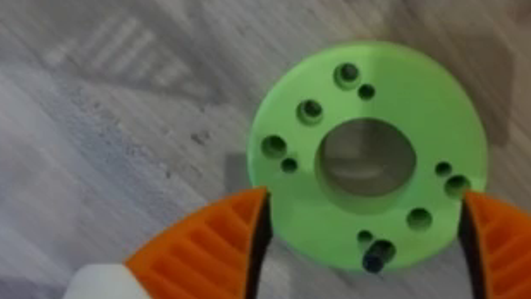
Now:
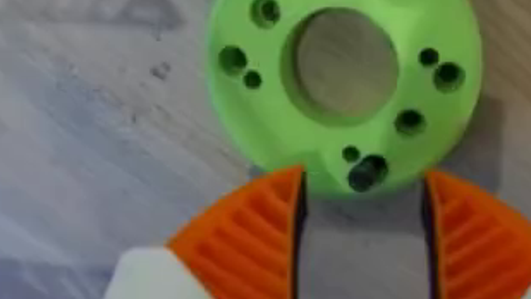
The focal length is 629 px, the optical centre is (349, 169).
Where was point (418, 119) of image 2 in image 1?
[426, 216]
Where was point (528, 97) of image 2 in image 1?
[516, 203]
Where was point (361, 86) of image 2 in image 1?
[378, 176]
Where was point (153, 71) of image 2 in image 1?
[194, 137]
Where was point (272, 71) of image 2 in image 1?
[307, 161]
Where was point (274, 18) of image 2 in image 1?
[316, 117]
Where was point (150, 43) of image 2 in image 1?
[195, 114]
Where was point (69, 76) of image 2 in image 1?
[114, 131]
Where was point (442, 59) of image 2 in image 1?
[454, 171]
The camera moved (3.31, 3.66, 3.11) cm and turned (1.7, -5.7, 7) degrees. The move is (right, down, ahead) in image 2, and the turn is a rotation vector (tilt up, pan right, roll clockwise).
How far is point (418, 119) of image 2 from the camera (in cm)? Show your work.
In image 1: (426, 216)
Lens distortion: small
With the camera's turn undone = (426, 216) rotated by (-1.7, 5.7, -7) degrees = (497, 222)
Shift in y = 222 − 119 = 103 px
Pixels from centre = 222 − 169 = 53 px
Depth = (focal length × move down − pixels from centre × move ahead) / shift = (629 × 3.66 − 53 × 3.11) / 103 = (2302.14 − 164.83) / 103 = 2137.31 / 103 = 20.8 cm
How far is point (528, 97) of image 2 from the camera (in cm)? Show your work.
In image 1: (516, 203)
Lens distortion: small
With the camera's turn undone = (516, 203) rotated by (-1.7, 5.7, -7) degrees = (589, 198)
Shift in y = 198 − 97 = 101 px
Pixels from centre = 198 − 169 = 29 px
Depth = (focal length × move down − pixels from centre × move ahead) / shift = (629 × 3.66 − 29 × 3.11) / 101 = (2302.14 − 90.19) / 101 = 2211.95 / 101 = 21.9 cm
